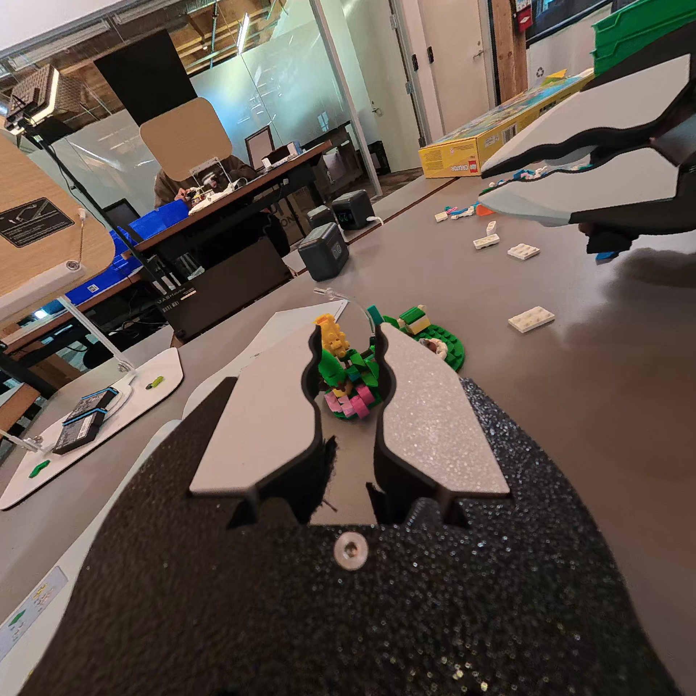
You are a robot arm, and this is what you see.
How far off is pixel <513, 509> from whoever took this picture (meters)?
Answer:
About 0.060 m from the camera.
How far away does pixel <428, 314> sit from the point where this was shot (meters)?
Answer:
Maybe 0.271 m.
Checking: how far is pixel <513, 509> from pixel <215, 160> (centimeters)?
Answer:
Roughly 179.9 cm in a straight line.
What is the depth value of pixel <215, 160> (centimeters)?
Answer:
142.7 cm from the camera.
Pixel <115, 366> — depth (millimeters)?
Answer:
About 543 mm.
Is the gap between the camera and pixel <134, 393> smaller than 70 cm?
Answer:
Yep.
